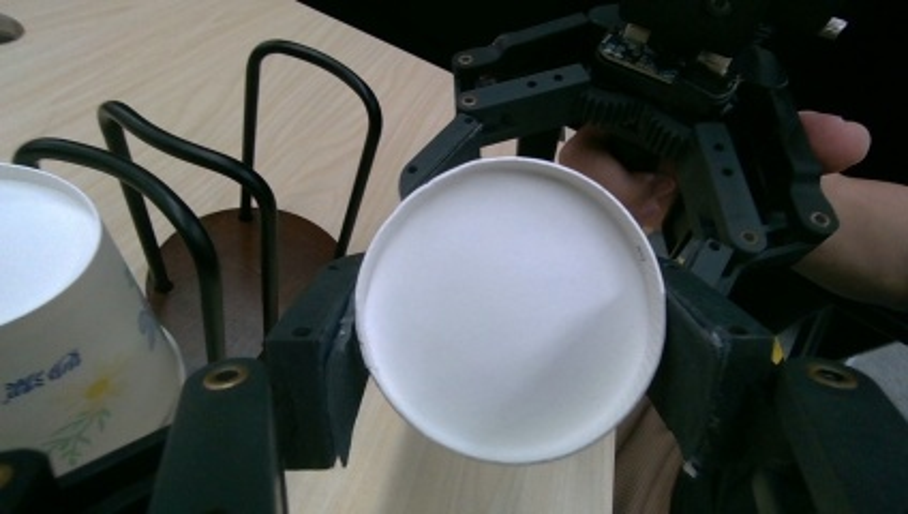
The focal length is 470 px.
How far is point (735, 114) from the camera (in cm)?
15.5
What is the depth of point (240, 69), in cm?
39.7
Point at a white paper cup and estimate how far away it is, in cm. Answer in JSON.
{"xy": [512, 294], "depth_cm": 8.2}
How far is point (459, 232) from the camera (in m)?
0.083
